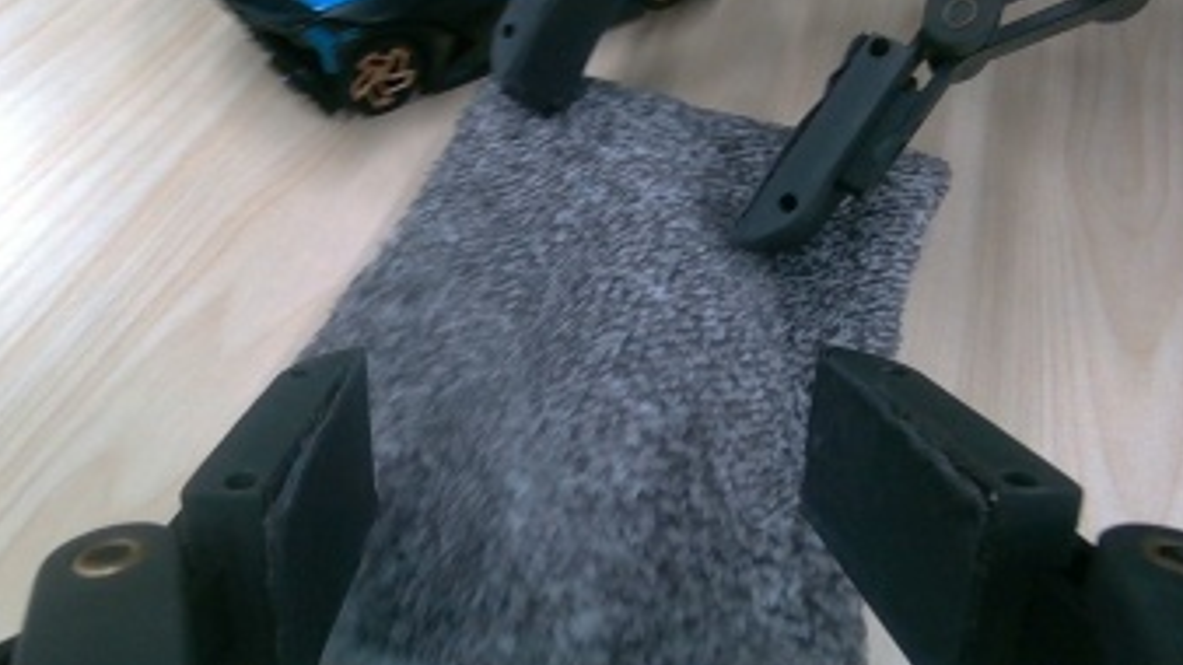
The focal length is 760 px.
(1) Looking at the picture, would you say the car wheel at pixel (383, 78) is left or right of the grey cloth at pixel (600, 624)?
A. left
B. right
Solution: A
(2) Quick one: the car wheel wider than 3 centimetres?
A. Yes
B. No
Solution: B
(3) quick one: in the image, would the car wheel go down or up to get to the grey cloth at pixel (600, 624)?
A. up
B. down
Solution: B
(4) With respect to the camera, is the car wheel moved farther or closer when it's brought to the grey cloth at pixel (600, 624)?
A. closer
B. farther
Solution: A
